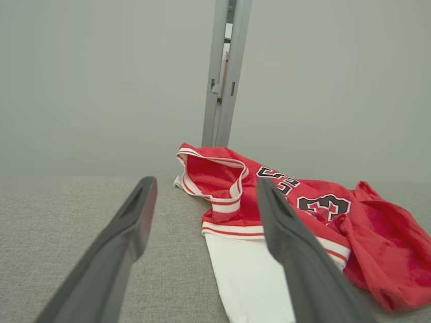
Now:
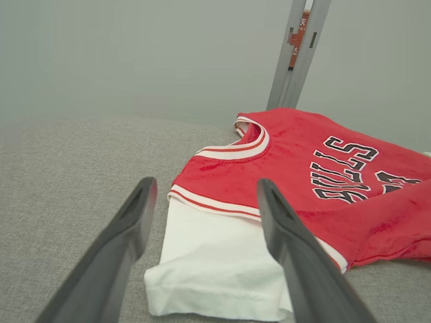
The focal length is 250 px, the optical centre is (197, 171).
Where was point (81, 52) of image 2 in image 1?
[8, 110]
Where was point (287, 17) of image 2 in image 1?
[208, 69]
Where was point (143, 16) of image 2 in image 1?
[71, 73]
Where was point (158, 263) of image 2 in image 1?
out of view
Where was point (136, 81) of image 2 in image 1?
[69, 134]
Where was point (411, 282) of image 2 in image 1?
hidden
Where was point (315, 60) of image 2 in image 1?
[237, 105]
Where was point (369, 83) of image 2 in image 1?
[286, 121]
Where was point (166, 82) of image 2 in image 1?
[100, 133]
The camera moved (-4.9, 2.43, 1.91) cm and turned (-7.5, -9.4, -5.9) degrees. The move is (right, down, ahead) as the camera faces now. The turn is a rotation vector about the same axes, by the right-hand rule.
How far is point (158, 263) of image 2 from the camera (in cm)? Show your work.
Same point in image 1: out of view, so can't triangulate
Depth ≈ 19.1 cm
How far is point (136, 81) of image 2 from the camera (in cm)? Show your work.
Same point in image 1: (69, 134)
Lens distortion: small
With the camera's turn undone = (69, 134) rotated by (7.5, 9.4, 5.9) degrees = (120, 93)
Disparity in x = 120 − 136 = -16 px
Pixels from centre = 120 − 197 = -77 px
Depth = (focal length × move right − pixels from centre × move ahead) / disparity = (250 × (-4.9) − (-77) × 1.91) / (-16) = (-1225 − (-147.07)) / (-16) = -1077.93 / (-16) = 67.4 cm
